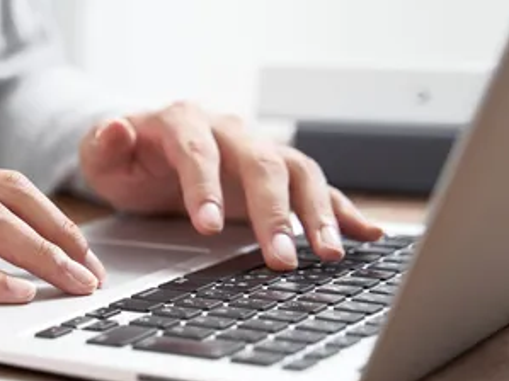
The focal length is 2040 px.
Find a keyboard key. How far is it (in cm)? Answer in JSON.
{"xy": [189, 347], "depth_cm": 74.9}
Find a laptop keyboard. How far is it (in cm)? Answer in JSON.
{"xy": [257, 308], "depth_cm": 80.9}
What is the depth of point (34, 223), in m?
0.885
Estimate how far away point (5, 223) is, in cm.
86.8
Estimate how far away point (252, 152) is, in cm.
99.1
